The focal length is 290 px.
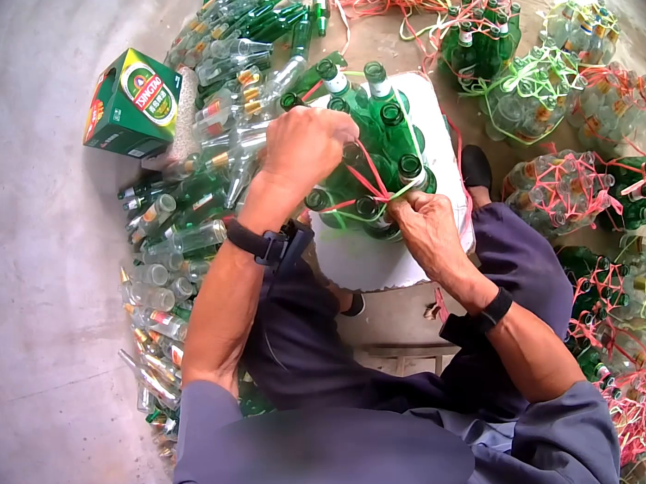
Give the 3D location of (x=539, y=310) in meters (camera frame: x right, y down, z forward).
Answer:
(0.248, 0.080, 0.252)

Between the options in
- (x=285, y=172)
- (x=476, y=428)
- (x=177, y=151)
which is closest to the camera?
(x=285, y=172)

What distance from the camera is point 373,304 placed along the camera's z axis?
798mm

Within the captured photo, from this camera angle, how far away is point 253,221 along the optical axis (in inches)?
11.09

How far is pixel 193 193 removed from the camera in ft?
2.723

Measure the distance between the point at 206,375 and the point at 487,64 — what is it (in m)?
0.853

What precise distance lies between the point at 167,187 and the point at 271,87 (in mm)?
511

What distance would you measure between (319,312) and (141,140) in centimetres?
75.9

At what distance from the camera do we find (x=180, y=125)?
88.0 cm

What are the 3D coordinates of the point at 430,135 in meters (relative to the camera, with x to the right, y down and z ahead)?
(0.217, -0.219, 0.526)

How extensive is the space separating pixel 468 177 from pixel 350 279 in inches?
15.33

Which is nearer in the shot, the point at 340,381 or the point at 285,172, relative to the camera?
the point at 285,172

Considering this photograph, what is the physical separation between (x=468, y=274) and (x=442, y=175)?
31.9cm

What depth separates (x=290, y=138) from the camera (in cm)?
27.6

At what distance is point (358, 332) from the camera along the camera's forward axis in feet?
2.678

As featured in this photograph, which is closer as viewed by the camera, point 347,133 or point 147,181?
point 347,133

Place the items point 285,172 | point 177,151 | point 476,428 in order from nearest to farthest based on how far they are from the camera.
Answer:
point 285,172 → point 476,428 → point 177,151

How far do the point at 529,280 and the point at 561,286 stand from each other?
45 mm

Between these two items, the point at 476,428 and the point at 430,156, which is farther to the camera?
the point at 430,156

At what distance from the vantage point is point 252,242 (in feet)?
0.925

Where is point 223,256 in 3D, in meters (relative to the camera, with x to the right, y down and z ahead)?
(-0.102, 0.015, 0.282)

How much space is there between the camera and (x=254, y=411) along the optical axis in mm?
791

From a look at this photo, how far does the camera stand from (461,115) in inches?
27.18
